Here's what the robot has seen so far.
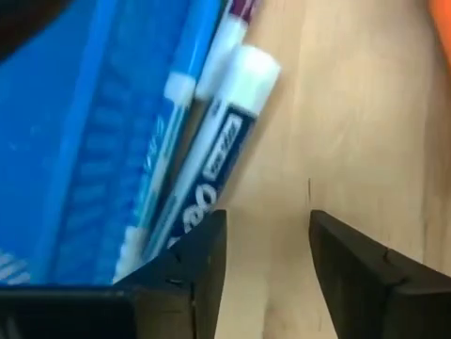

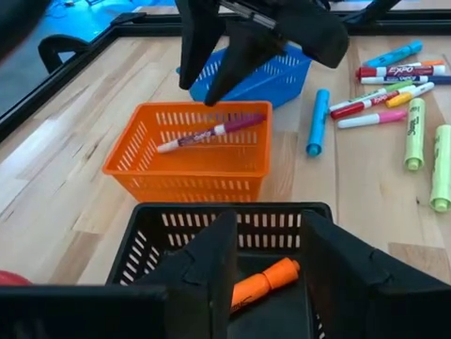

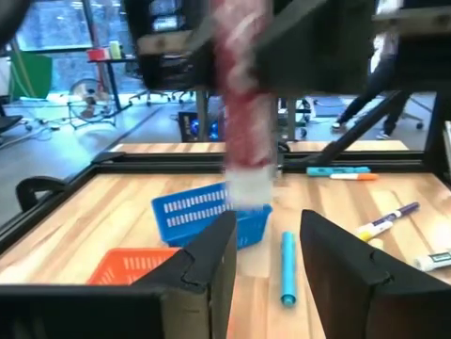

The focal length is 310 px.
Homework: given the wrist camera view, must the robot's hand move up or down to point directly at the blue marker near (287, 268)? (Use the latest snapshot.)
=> Down.
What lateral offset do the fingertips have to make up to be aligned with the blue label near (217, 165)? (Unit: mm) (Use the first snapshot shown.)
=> Left 19 mm.
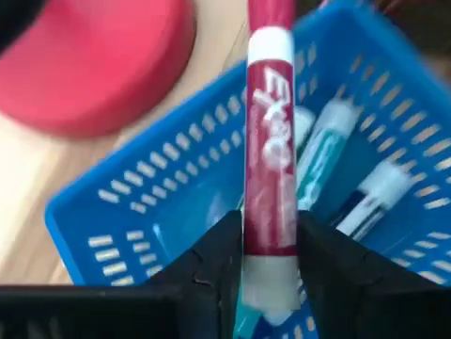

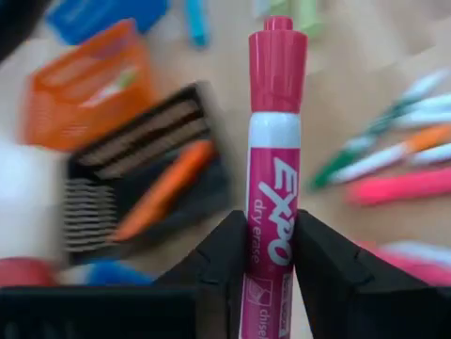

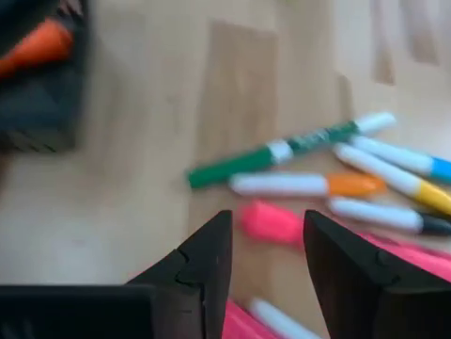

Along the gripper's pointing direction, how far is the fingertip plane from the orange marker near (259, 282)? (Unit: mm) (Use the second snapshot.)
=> Roughly 92 mm.
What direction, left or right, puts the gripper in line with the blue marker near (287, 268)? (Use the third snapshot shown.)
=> Right.
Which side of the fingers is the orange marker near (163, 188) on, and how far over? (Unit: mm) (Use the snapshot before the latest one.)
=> Left 81 mm.
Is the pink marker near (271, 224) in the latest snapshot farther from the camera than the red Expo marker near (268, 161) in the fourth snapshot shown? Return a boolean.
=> True
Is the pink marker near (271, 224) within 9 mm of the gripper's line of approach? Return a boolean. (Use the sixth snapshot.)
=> False
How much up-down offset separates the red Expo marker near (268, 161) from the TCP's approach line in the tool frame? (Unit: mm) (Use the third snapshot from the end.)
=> Up 25 mm.
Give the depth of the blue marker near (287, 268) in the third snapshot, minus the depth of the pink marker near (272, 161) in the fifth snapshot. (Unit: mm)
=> 286 mm.
